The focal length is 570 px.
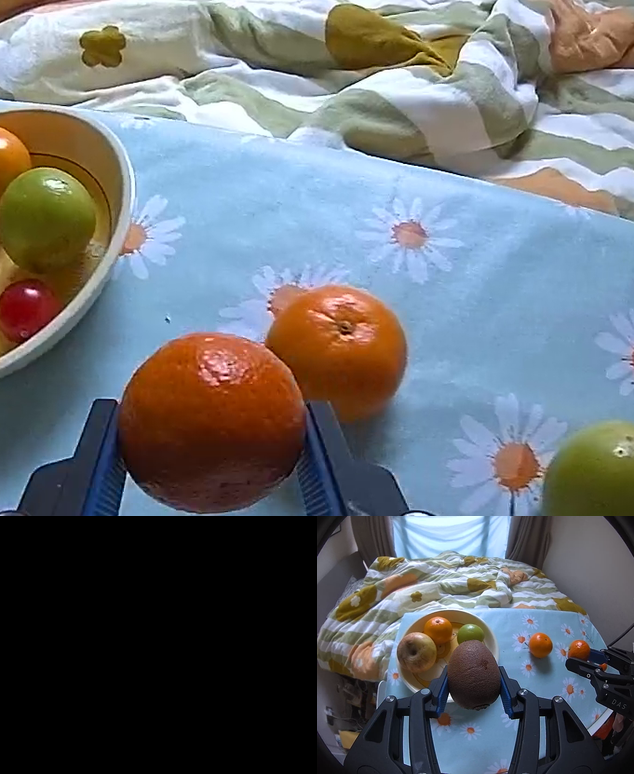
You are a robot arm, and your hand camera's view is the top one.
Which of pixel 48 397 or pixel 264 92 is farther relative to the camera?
pixel 264 92

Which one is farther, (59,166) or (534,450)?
(59,166)

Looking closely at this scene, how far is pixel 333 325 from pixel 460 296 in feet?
0.297

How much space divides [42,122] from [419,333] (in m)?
0.254

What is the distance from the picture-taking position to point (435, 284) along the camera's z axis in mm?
286

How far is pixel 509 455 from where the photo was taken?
0.233 m

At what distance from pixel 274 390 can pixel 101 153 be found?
0.246 meters

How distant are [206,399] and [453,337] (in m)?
0.190

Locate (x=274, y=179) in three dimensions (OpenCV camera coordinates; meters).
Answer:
(-0.024, -0.045, 0.328)

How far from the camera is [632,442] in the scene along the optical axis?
18.6cm

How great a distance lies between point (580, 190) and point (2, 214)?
0.515m

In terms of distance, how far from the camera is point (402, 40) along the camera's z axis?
661mm

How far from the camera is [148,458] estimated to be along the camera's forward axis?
0.328 ft

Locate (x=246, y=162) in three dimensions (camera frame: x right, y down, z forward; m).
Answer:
(-0.041, -0.057, 0.337)

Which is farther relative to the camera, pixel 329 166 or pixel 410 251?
pixel 329 166

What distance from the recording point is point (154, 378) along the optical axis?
4.15 inches

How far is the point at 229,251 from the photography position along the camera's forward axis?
0.297m

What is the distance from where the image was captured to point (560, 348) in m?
0.265

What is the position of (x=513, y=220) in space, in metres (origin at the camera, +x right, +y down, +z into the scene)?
(0.113, -0.021, 0.312)

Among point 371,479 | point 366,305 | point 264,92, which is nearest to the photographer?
point 371,479

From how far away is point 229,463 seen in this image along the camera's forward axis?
9.8 centimetres

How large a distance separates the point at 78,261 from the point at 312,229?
126 millimetres

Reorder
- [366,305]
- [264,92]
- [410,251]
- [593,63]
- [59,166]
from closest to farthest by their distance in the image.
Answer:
[366,305] < [410,251] < [59,166] < [264,92] < [593,63]
